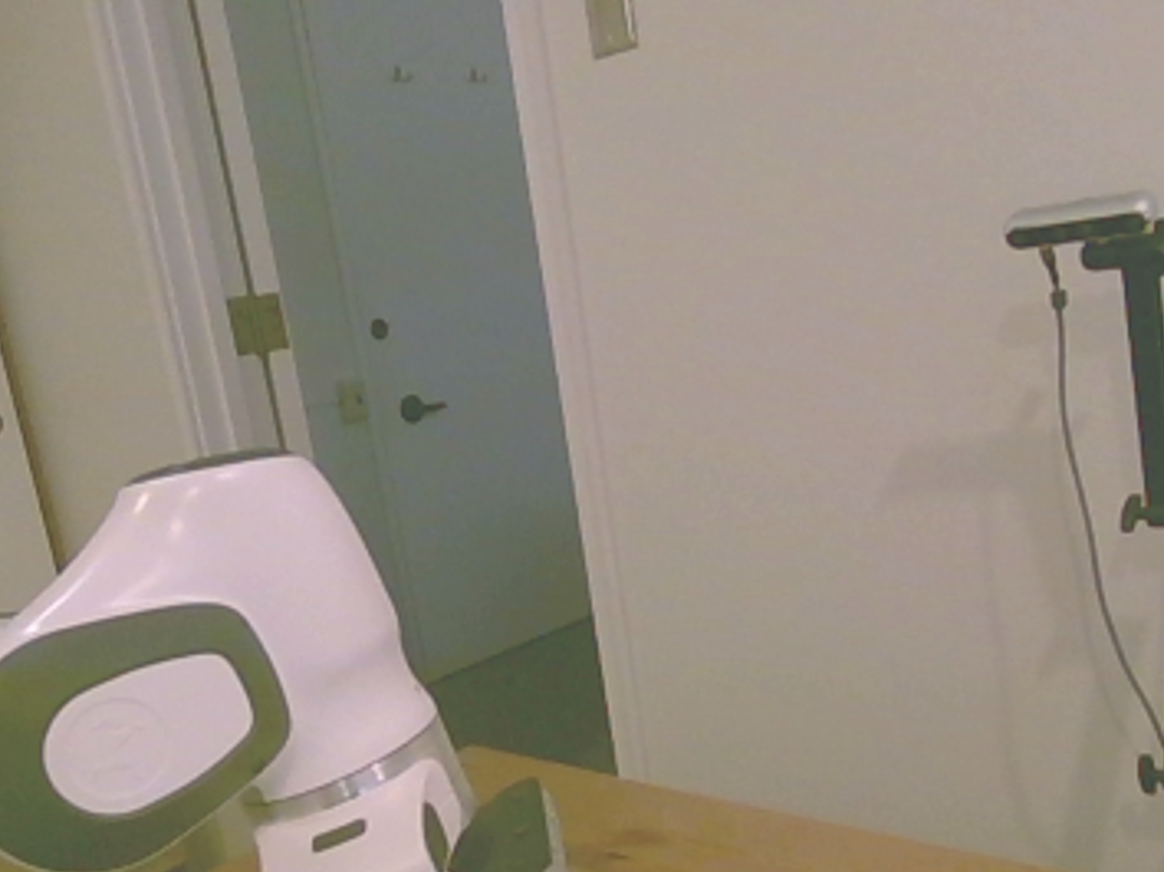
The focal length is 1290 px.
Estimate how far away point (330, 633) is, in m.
0.491
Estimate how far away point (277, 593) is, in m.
0.481
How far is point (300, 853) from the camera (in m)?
0.484
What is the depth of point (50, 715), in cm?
41.8
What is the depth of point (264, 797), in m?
0.510
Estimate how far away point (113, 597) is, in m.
0.452
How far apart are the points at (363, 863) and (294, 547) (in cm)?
12.1
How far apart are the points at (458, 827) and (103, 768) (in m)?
0.141
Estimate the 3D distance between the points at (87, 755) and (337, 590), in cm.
10.9
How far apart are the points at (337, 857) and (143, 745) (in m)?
0.082
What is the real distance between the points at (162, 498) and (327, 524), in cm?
6.0
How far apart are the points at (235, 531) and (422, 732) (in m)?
0.109
